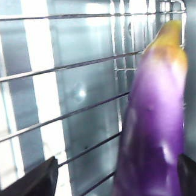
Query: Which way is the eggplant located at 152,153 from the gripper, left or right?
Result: Right
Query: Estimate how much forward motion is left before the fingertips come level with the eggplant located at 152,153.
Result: 0.005 m
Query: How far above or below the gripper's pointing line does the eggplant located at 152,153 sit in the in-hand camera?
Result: Up by 0.002 m
